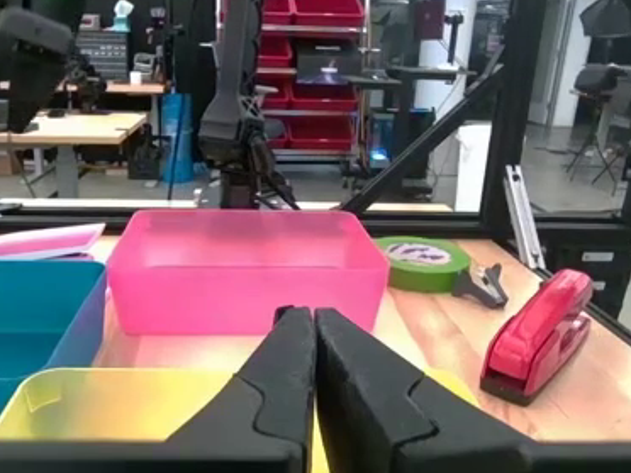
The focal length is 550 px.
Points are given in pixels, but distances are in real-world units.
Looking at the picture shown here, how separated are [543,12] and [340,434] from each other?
0.76m

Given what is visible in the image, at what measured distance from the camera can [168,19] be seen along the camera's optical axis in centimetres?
441.1

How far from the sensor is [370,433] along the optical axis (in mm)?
67

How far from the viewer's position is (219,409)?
65mm

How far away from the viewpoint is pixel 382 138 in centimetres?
423.7

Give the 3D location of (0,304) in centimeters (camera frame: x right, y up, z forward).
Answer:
(-27.7, -6.0, 45.7)

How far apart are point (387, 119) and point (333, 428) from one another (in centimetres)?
423.0

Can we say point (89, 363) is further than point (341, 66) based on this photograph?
No

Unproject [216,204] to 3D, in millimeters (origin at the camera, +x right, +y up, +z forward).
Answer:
(-140, 45, 757)

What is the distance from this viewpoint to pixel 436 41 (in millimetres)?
3666

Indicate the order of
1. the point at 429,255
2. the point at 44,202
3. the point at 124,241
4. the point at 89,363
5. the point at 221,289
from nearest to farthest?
1. the point at 89,363
2. the point at 221,289
3. the point at 124,241
4. the point at 429,255
5. the point at 44,202

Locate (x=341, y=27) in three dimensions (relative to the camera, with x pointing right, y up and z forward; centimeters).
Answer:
(18.9, 158.8, 422.0)

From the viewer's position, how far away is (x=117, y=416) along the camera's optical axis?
0.31 meters

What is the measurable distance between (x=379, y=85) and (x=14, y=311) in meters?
3.25

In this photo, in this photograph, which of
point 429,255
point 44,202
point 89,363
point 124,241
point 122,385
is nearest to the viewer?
point 122,385

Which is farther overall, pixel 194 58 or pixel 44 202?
pixel 194 58

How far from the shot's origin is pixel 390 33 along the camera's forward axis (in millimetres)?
4088

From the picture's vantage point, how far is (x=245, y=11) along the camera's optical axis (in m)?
0.67

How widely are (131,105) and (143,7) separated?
1.02m

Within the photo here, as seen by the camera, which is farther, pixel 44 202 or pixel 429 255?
pixel 44 202

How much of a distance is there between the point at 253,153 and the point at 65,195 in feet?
5.80

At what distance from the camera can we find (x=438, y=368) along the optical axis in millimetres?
469

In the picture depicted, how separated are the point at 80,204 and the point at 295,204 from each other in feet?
1.08
